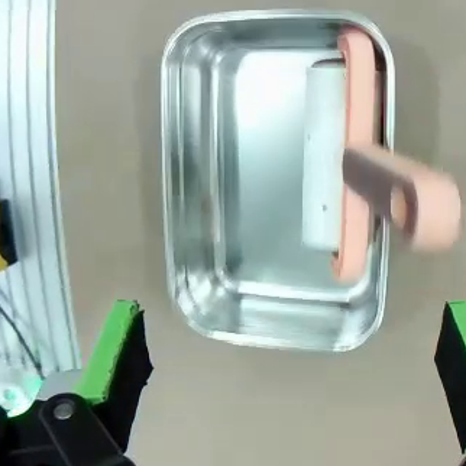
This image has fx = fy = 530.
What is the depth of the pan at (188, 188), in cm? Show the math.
Real size: about 18.8 cm
Edge pixels: (277, 10), (277, 348)
Apparent size = 348 - 10 = 338 px
Distance = focal length * real size / apparent size = 530 * 18.8 / 338 = 29.5 cm
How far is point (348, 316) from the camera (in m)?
0.314
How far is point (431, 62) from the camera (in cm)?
30.8
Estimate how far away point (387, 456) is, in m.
0.359
